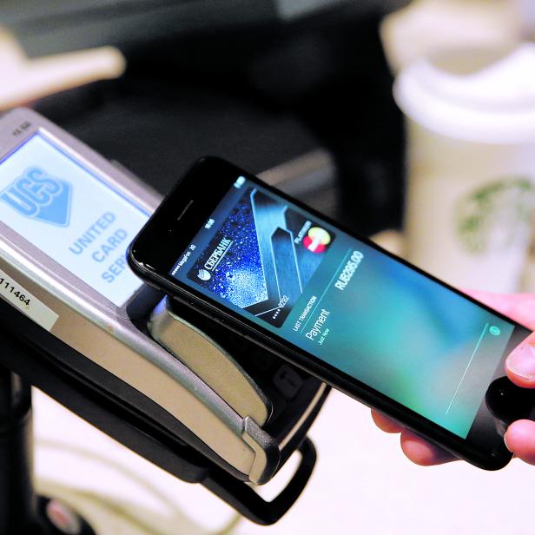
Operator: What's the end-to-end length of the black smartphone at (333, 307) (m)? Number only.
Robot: 0.130
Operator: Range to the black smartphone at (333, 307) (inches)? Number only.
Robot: 12.7
